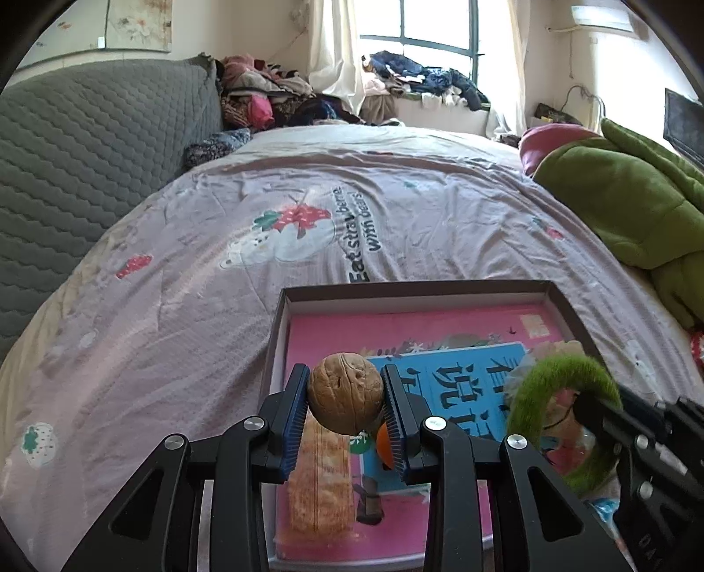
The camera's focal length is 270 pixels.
[INFO] the brown walnut grip opening: 30 mm
[INFO] 3D distance between the shallow pink-bottomed box at (414, 294) and the brown walnut at (344, 393): 178 mm
[INFO] the wrapped pastry camera range: 131 mm
[INFO] point-to-point distance the wrapped pastry at (324, 484)–the lilac strawberry-print sheet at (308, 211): 374 mm
